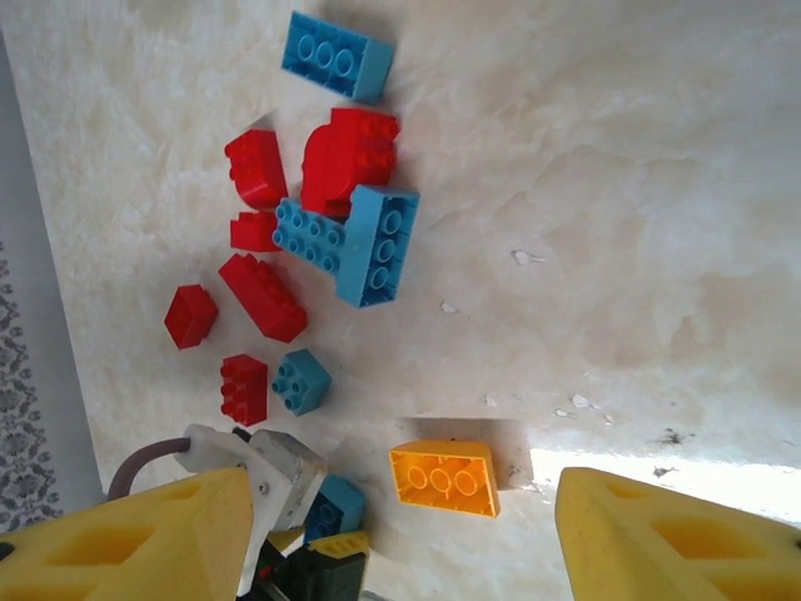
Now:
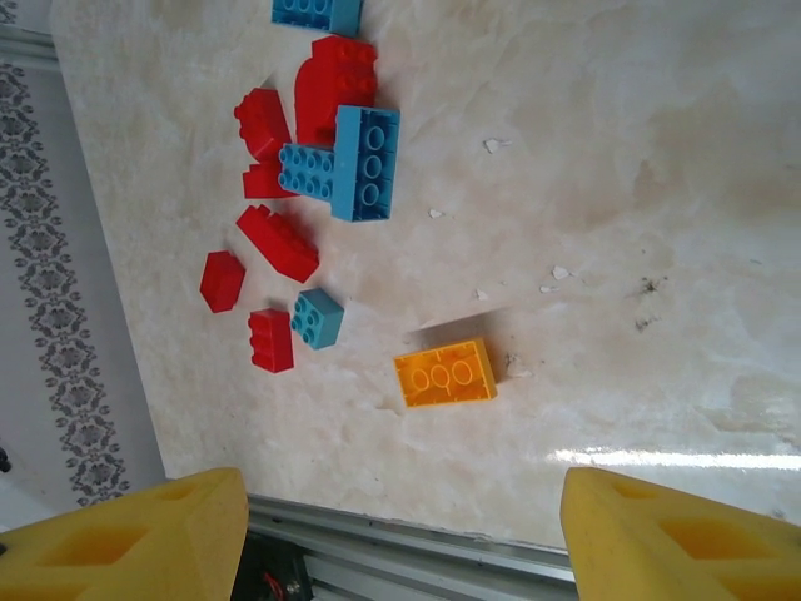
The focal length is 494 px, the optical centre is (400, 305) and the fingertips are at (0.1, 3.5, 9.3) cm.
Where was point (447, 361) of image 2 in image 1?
[450, 467]
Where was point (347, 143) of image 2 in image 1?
[363, 226]
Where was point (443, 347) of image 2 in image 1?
[448, 454]
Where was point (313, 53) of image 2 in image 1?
[332, 120]
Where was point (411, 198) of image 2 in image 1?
[422, 286]
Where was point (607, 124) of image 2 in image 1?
[652, 271]
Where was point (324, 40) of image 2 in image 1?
[347, 110]
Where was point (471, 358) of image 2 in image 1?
[477, 472]
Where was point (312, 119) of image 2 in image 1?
[323, 189]
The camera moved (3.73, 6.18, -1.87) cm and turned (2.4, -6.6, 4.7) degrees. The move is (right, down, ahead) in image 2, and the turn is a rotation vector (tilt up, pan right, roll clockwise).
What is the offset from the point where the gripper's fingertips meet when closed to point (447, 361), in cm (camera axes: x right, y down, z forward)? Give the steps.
In image 1: (450, 467)
Lens distortion: small
With the camera's turn undone = (450, 467) rotated by (-2.4, 6.6, -4.7) degrees = (524, 487)
Shift in y = 487 - 361 = 126 px
Pixels from centre = 487 - 305 = 182 px
Depth = (focal length * move down - pixels from centre * move ahead) / shift = (494 * 6.18 - 182 * (-1.87)) / 126 = (3052.92 - (-340.34)) / 126 = 3393.26 / 126 = 26.9 cm
Right of the camera = (x - centre x) * depth / focal length = (447 - 400) * 26.9 / 494 = 2.6 cm
Down from the camera = (y - centre y) * depth / focal length = (361 - 305) * 26.9 / 494 = 3.0 cm
Offset = (right, down, depth) - fingertips = (2.6, 3.0, 26.9) - (0.1, 3.5, 9.3) = (2.5, -0.5, 17.6) cm
Between the fingers? no
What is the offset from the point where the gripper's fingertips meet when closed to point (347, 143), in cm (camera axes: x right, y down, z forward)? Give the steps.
In image 1: (363, 226)
Lens distortion: small
With the camera's turn undone = (363, 226) rotated by (-2.4, 6.6, -4.7) degrees = (415, 248)
Shift in y = 248 - 143 = 105 px
Pixels from centre = 248 - 305 = -57 px
Depth = (focal length * move down - pixels from centre * move ahead) / shift = (494 * 6.18 - (-57) * (-1.87)) / 105 = (3052.92 - 106.59) / 105 = 2946.33 / 105 = 28.1 cm
Right of the camera = (x - centre x) * depth / focal length = (347 - 400) * 28.1 / 494 = -3.0 cm
Down from the camera = (y - centre y) * depth / focal length = (143 - 305) * 28.1 / 494 = -9.2 cm
Offset = (right, down, depth) - fingertips = (-3.0, -9.2, 28.1) - (0.1, 3.5, 9.3) = (-3.1, -12.7, 18.8) cm
Between the fingers? no
